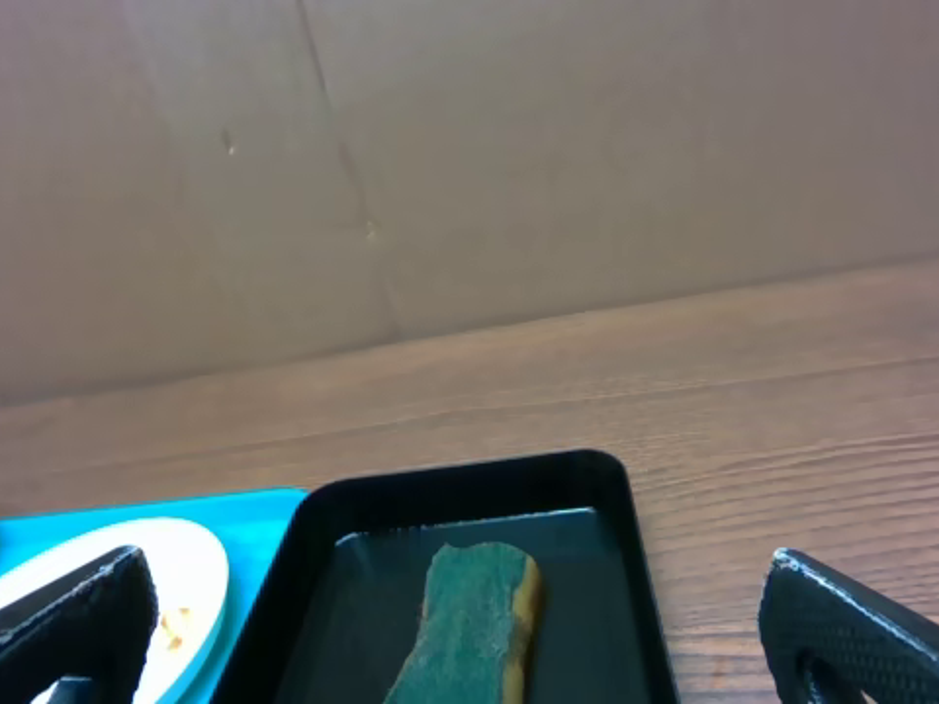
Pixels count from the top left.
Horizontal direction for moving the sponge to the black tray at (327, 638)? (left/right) Left.
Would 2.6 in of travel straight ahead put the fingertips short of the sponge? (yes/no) Yes.
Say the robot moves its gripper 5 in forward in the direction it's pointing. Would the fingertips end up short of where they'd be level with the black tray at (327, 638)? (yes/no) Yes.
